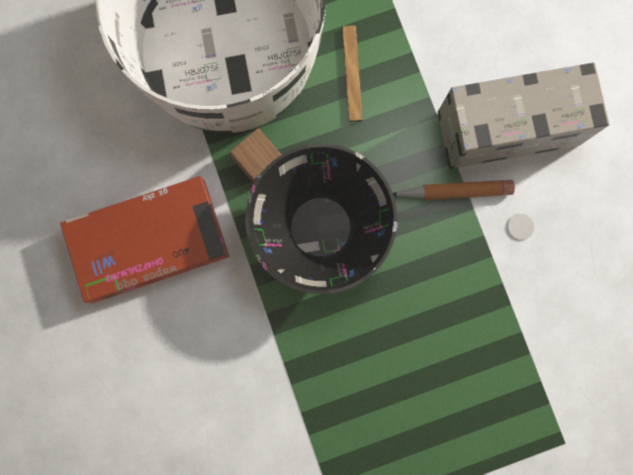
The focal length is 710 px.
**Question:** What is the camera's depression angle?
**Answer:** 83 degrees

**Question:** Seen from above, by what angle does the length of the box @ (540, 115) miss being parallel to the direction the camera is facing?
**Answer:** 79 degrees

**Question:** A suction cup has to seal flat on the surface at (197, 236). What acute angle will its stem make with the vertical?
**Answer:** 0 degrees

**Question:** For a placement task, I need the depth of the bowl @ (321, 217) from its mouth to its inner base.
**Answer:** 57 millimeters

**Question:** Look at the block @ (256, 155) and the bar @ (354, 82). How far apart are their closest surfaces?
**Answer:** 75 millimeters

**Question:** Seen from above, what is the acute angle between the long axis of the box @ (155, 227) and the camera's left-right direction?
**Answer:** 19 degrees

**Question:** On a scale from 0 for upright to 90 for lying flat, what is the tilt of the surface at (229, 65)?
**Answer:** 90 degrees

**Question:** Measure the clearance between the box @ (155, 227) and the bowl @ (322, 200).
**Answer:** 40 millimeters

